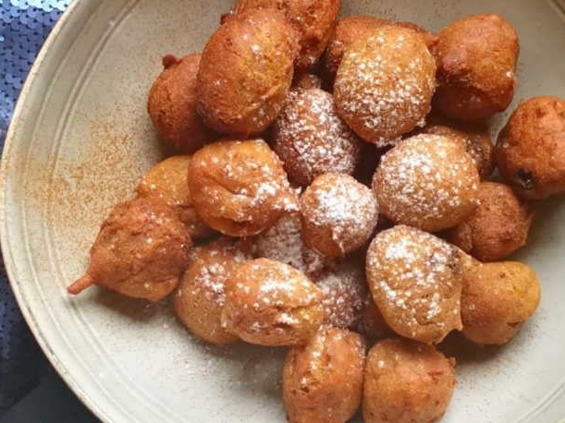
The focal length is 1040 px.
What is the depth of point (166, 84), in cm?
39.1
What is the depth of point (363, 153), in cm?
40.1
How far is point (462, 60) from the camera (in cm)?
37.7
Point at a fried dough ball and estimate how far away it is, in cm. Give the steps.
Location: (246, 72)
Edges: (222, 132), (272, 9)
Apparent size = √((272 - 222)² + (132 - 9)²) = 133 px
Real size ≈ 4.7 cm
Distance = focal length × real size / apparent size = 1040 × 4.7 / 133 = 36.8 cm
